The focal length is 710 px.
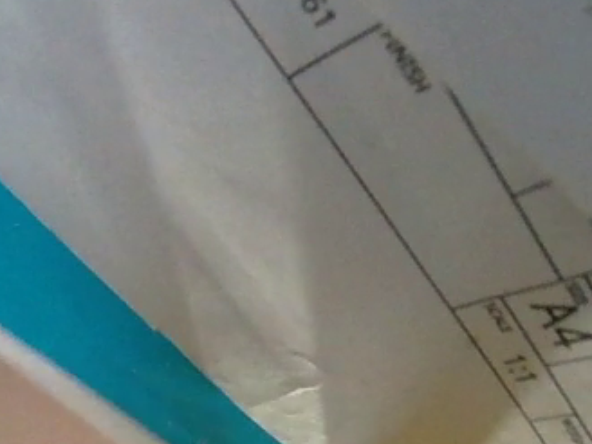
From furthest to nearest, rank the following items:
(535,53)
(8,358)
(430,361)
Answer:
(8,358)
(430,361)
(535,53)

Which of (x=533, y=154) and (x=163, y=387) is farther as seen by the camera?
(x=163, y=387)

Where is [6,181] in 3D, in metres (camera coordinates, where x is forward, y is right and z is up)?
(0.070, -0.029, 0.004)

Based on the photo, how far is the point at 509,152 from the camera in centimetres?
5.1

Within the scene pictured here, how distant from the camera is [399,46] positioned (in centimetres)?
4.9

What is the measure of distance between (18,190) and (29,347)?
0.02m

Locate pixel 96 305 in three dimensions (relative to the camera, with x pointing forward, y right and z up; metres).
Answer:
(0.077, -0.022, -0.009)

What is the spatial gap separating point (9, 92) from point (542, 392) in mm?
55

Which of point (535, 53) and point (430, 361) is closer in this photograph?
point (535, 53)

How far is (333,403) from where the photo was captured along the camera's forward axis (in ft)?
0.25

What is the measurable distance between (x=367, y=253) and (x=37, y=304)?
40mm

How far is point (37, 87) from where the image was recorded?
0.06m

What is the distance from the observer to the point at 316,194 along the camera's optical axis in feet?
0.20

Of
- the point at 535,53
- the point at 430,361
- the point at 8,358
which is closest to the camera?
the point at 535,53

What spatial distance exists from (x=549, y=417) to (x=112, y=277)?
0.150 ft

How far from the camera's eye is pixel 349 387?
0.239 feet

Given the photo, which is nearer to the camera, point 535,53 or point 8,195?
point 535,53

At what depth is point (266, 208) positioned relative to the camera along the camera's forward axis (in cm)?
6.2

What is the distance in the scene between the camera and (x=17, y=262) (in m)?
0.08

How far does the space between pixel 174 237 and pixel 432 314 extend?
1.00 inches

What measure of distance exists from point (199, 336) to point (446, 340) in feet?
0.09

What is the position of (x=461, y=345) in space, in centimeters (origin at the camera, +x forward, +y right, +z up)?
(6.4, 1.5, -1.1)

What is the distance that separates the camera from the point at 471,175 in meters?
0.05
